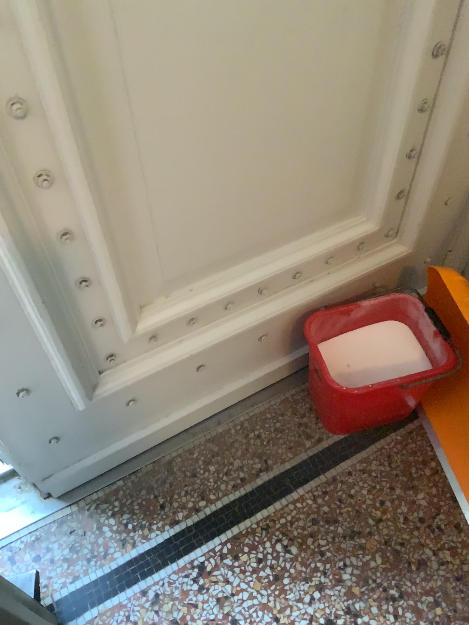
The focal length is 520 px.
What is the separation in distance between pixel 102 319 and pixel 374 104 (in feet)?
2.09

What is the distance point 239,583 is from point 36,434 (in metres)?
0.53

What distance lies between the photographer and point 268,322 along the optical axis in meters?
1.23

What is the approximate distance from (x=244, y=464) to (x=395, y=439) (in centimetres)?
39

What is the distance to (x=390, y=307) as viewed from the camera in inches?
51.1

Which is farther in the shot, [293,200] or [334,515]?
[334,515]

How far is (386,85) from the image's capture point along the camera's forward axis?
0.93 meters

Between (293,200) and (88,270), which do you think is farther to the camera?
(293,200)

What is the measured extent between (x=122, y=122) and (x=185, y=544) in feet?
2.98

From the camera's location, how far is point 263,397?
4.57 feet

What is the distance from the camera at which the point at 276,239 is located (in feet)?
3.49

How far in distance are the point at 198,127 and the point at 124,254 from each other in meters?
0.25

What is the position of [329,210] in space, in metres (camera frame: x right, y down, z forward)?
(0.20, -0.20, 1.09)

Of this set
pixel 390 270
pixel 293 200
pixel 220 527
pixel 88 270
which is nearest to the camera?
pixel 88 270

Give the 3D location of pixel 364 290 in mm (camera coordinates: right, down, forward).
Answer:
(340, -40, 1351)

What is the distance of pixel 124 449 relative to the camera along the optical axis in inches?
49.8

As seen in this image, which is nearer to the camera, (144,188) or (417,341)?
(144,188)

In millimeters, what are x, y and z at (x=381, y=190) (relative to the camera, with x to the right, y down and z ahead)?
(313, -245, 1100)

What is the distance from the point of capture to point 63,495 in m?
1.24

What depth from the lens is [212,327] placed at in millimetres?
1127

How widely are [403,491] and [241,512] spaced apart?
1.26ft

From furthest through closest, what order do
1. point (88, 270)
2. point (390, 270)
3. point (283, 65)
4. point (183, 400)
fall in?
1. point (390, 270)
2. point (183, 400)
3. point (88, 270)
4. point (283, 65)

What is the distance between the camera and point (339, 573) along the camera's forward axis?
43.9 inches
